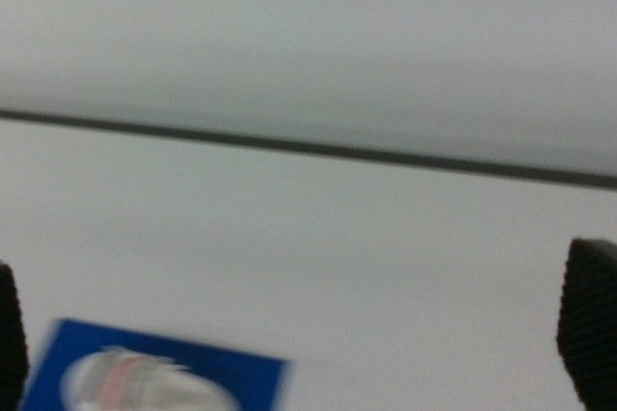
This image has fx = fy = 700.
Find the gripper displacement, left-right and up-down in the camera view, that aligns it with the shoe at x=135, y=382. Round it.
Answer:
left by 0.10 meters and down by 0.27 meters
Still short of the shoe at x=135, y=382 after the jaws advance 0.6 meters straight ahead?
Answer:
no
